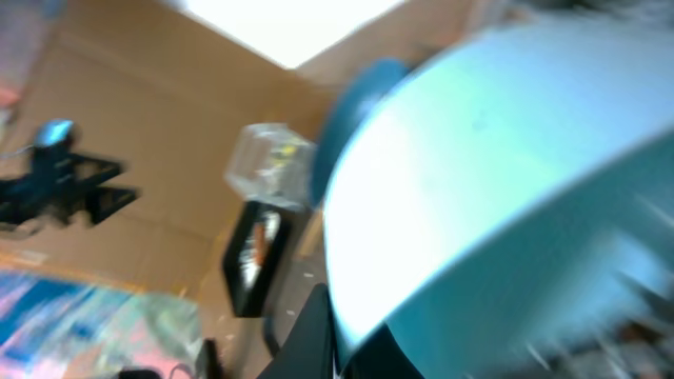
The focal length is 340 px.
Q: What is the depth value of the spot at pixel column 219, row 361 (mm)? A rough figure will do. Just the number.
A: 680
Q: Work out how far the spot at pixel column 219, row 361 is from the spot at pixel column 206, row 181. [mm] A rough figure will do. Just the number.
A: 558
Q: Which is nearer in depth, the spot at pixel column 206, row 181 or the spot at pixel column 343, row 41?
A: spot at pixel column 343, row 41
Q: is the spot at pixel column 296, row 216 closer than 1000 millimeters to the camera
A: yes
Q: quick q: the spot at pixel column 158, row 286 farther from cam than the spot at pixel column 81, row 94?
A: yes
Q: Calculate the distance from the spot at pixel column 343, row 41 to the spot at pixel column 158, row 286. [mm] A rough figure will do. Just the number.
A: 892
Q: Range to the spot at pixel column 48, row 28 (mm)? A rough figure will do. Just the number.
A: 851
Q: Based on this photo, what's the distance between the spot at pixel column 296, row 216 and the spot at pixel column 81, row 94 (mm)? A rough figure will do. Just the number.
A: 748
